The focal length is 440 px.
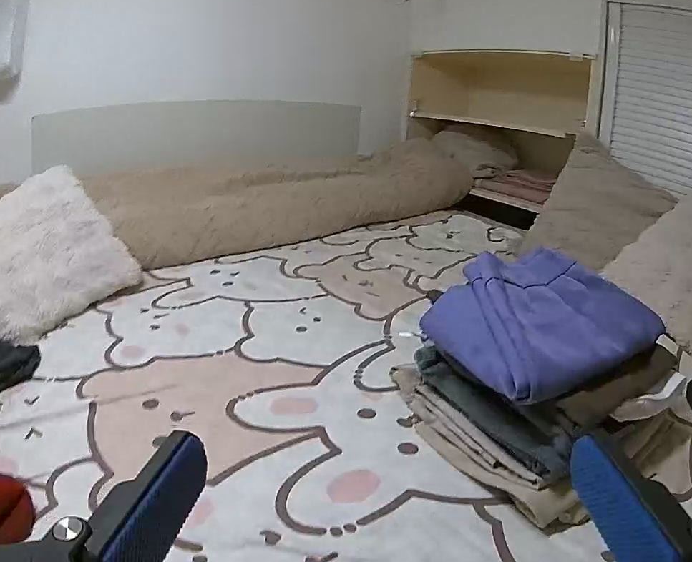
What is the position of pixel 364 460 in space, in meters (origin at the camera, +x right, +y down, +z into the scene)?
(0.019, 0.209, 0.482)

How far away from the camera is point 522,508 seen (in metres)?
0.392

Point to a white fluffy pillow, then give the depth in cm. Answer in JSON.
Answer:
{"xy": [39, 247], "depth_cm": 73.5}

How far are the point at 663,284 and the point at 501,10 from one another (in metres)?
1.075

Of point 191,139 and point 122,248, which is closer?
point 122,248

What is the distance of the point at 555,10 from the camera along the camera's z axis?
1.074 meters

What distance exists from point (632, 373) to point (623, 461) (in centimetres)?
40.6

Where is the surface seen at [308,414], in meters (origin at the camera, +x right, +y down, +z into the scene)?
(-0.052, 0.176, 0.562)

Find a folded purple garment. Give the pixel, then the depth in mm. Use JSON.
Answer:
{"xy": [540, 319], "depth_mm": 424}

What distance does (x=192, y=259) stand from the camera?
1.065m

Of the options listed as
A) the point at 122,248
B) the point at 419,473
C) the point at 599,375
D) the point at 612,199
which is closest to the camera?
the point at 599,375

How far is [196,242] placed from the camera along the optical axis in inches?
41.85

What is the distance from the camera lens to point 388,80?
162.1 cm

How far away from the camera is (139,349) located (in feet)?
2.250

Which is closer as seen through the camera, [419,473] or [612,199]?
[419,473]

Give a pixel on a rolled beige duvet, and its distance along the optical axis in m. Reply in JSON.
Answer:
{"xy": [275, 204], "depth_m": 1.200}

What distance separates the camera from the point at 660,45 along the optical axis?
0.848m

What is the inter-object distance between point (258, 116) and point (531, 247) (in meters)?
0.959

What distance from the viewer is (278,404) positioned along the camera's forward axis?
1.900 feet

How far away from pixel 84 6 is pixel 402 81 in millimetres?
1237
